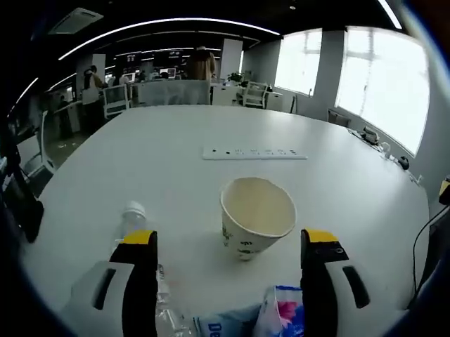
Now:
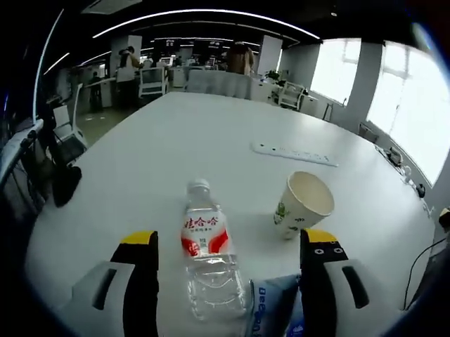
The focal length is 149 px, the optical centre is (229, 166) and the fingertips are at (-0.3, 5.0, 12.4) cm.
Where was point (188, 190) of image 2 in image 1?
[123, 215]
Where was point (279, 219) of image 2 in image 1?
[225, 241]
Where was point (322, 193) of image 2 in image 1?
[276, 201]
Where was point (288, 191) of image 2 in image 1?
[224, 210]
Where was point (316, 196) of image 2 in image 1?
[269, 205]
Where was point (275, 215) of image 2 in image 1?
[223, 235]
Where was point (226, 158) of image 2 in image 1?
[173, 172]
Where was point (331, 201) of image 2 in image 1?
[291, 210]
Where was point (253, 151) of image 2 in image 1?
[203, 158]
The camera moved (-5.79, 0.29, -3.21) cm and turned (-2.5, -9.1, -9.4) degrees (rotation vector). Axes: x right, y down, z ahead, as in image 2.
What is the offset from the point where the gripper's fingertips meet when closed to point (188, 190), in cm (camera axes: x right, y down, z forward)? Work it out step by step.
Match in image 1: (123, 215)
Lens distortion: too large to triangulate
Depth ≈ 19.2 cm
Right of the camera ≈ -5.4 cm
Down from the camera ≈ 3.2 cm
Offset = (right, down, depth) − fingertips = (-5.4, 3.2, 19.2) − (-0.3, 5.0, 12.4) = (-5.1, -1.8, 6.8) cm
Between the fingers? no
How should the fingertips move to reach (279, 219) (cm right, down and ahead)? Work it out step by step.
Match in image 1: (225, 241)
Lens distortion: too large to triangulate
Depth ≈ 17.7 cm
Right of the camera ≈ 6.5 cm
Down from the camera ≈ 6.8 cm
Offset = (right, down, depth) − fingertips = (6.5, 6.8, 17.7) − (-0.3, 5.0, 12.4) = (6.8, 1.8, 5.3) cm
Between the fingers? no
